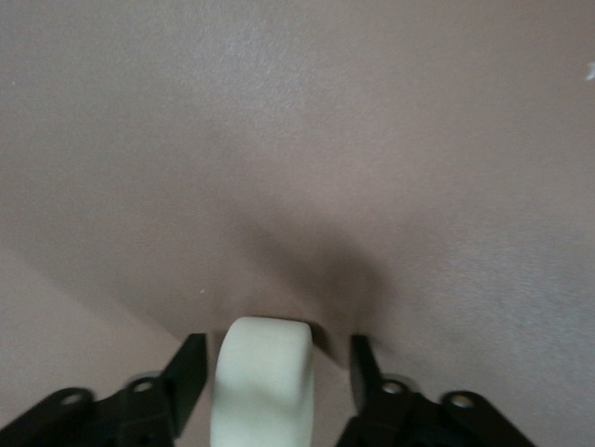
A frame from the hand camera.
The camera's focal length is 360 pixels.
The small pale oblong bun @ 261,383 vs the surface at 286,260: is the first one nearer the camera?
Yes.
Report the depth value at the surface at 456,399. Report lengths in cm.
About 10.4cm.
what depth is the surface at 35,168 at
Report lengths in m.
0.161m.
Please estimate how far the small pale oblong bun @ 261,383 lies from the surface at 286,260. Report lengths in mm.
51mm
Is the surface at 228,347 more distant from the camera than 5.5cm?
Yes.
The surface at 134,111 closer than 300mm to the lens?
Yes.
